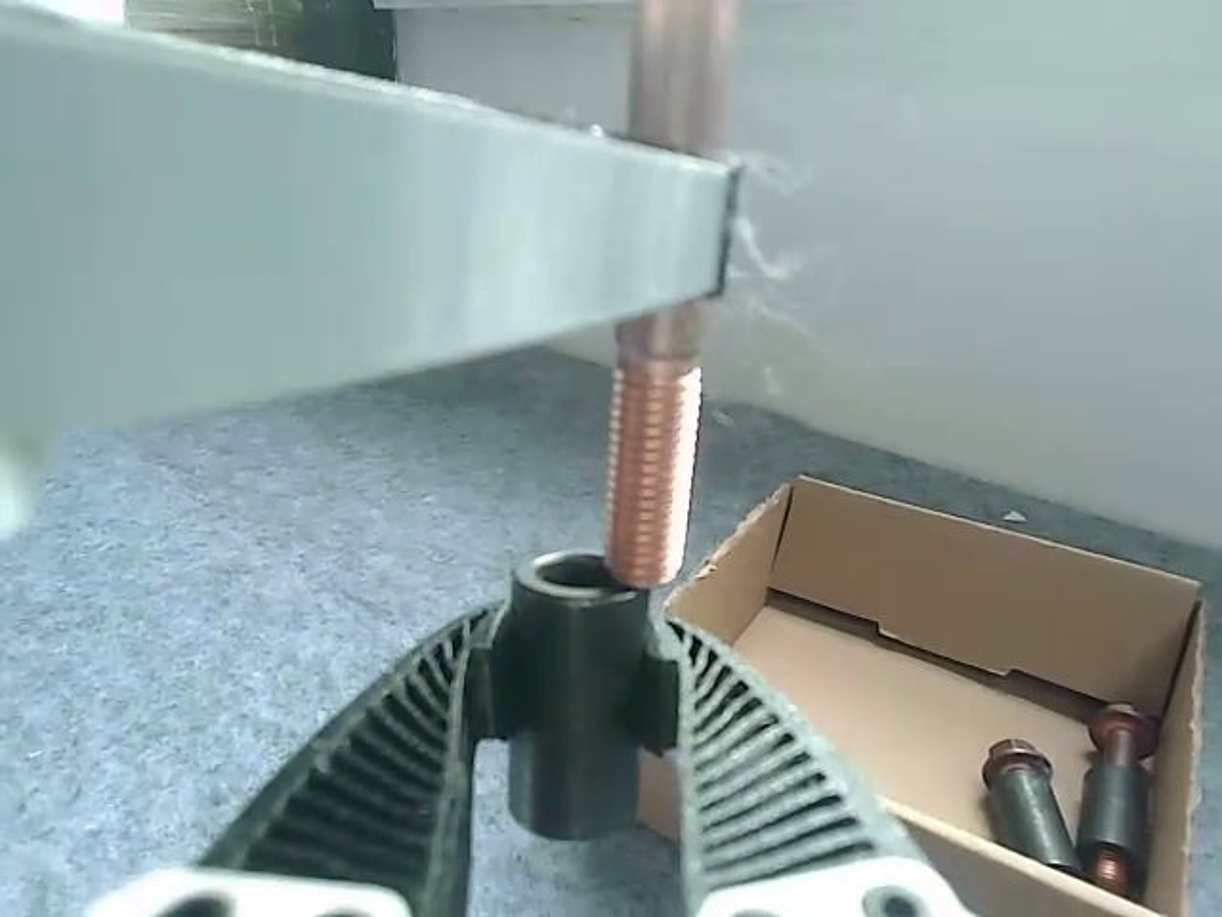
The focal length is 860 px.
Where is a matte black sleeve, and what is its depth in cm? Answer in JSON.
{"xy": [569, 726], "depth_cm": 10.7}
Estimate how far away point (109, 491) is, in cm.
47.1
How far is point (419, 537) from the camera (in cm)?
42.9
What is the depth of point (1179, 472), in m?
0.420
